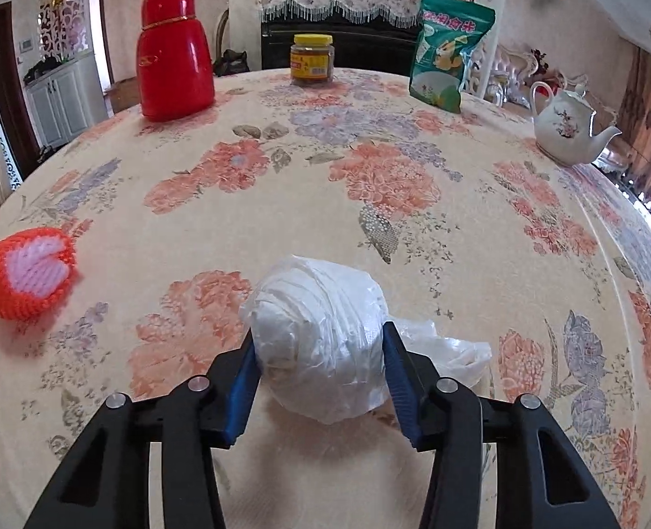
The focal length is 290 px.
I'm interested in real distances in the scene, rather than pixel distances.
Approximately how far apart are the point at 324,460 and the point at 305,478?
0.044ft

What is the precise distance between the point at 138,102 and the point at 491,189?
4.034m

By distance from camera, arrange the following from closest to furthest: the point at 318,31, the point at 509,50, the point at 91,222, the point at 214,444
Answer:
the point at 214,444, the point at 91,222, the point at 318,31, the point at 509,50

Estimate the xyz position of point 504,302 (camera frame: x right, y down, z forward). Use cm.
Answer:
(13.6, 2.9, 18.7)

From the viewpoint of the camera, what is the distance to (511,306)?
18.5 centimetres

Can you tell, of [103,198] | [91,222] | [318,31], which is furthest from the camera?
[318,31]

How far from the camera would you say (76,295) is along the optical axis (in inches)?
6.45

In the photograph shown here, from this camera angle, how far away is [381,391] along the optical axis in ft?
0.361

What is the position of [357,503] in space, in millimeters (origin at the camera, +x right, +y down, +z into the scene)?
(16, 116, 103)

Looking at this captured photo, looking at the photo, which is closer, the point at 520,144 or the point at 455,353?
the point at 455,353

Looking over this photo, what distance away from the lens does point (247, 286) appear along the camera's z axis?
0.606 ft

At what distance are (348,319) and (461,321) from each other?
11.5 cm

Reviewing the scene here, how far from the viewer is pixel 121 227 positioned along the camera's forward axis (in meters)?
0.214

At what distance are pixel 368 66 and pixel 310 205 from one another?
7.025 ft

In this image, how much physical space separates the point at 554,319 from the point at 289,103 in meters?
0.462

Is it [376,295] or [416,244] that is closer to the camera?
[376,295]

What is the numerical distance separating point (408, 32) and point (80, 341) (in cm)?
258.0

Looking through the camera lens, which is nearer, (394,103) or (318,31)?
(394,103)

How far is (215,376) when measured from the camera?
81 mm

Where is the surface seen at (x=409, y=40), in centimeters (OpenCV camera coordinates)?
(64.6, -169.9, 163.9)

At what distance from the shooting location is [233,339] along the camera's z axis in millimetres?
159

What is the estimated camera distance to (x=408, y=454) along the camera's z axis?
0.396 ft

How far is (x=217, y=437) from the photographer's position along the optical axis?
0.060 m
